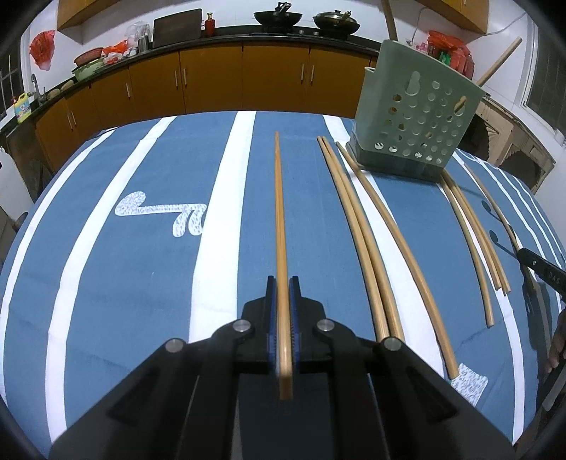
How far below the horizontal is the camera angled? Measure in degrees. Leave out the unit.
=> 51
